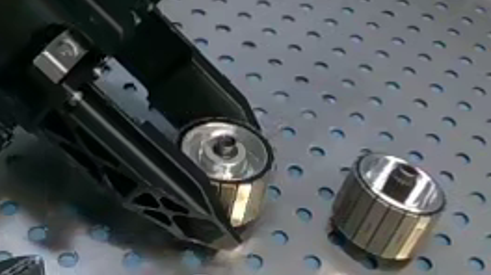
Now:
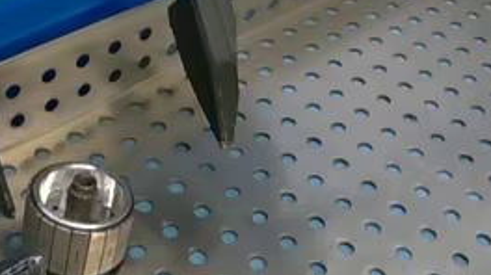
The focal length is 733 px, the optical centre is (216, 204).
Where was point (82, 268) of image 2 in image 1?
out of view
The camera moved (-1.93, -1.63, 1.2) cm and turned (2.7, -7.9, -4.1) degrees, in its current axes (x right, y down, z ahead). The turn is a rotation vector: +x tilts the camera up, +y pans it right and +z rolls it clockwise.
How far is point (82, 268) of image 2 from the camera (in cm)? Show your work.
In image 1: out of view, so can't triangulate
Depth ≈ 23.9 cm
